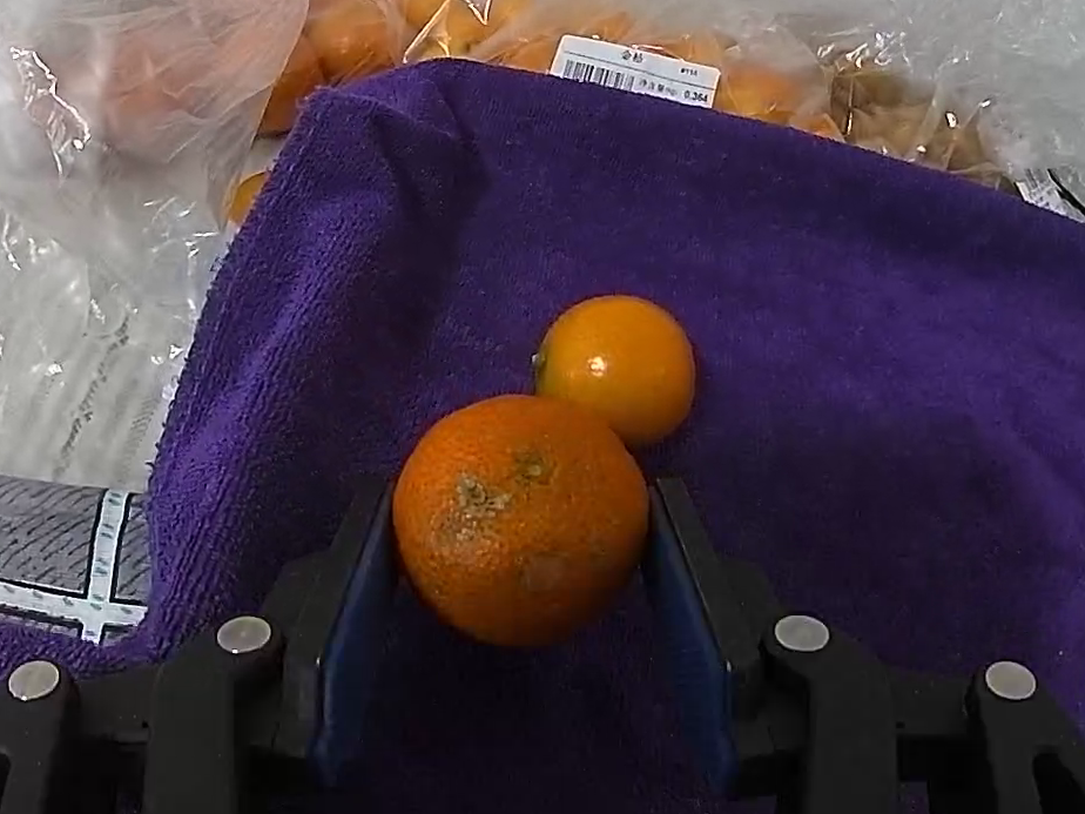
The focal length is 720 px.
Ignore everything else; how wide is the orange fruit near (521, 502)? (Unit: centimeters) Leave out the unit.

3.8

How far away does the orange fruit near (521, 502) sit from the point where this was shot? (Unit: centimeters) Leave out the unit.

9.9

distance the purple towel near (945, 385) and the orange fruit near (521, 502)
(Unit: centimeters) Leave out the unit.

15.5

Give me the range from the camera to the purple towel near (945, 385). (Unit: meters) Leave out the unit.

0.188

